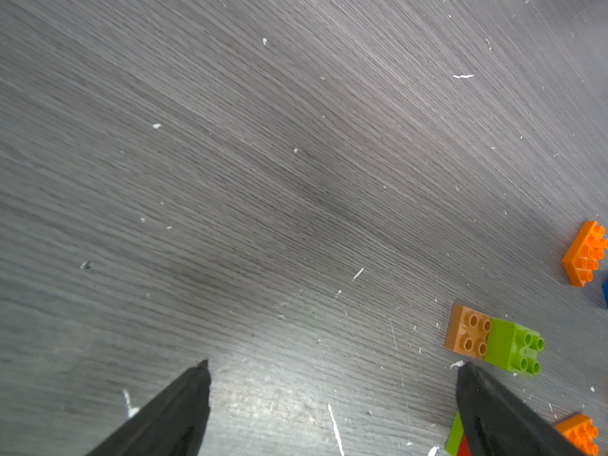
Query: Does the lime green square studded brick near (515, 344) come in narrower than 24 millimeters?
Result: No
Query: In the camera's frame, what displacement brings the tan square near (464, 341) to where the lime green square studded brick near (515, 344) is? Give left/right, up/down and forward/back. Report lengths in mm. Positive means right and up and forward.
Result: 37, -2, 0
